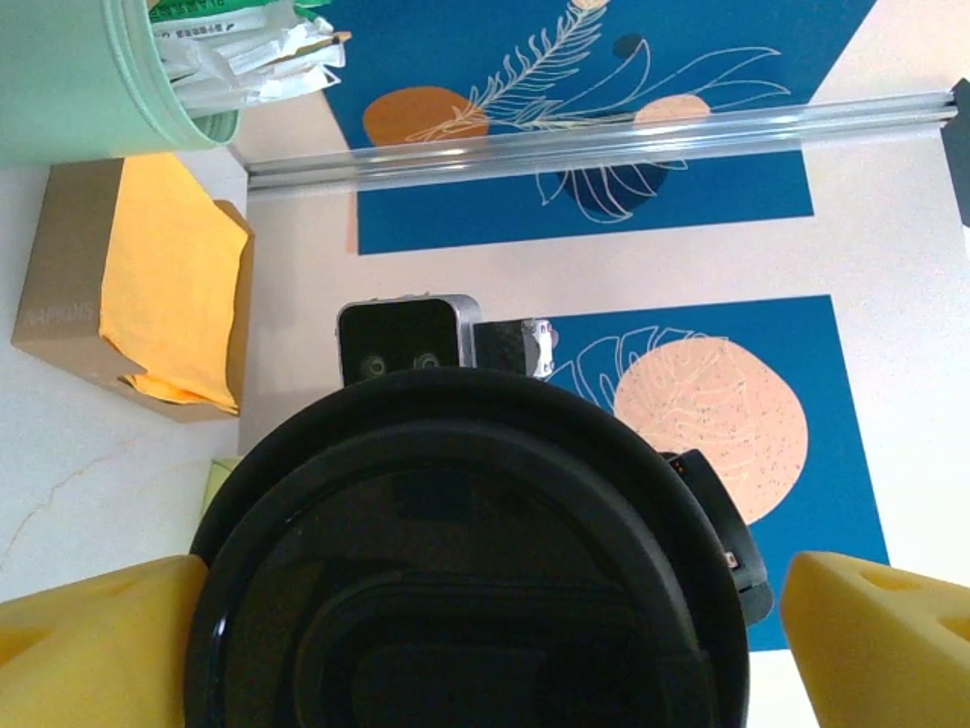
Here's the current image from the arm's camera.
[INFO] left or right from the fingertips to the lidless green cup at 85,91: left
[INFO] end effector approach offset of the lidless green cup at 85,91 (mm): 269
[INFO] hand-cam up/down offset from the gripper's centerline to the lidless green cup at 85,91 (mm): 66 up
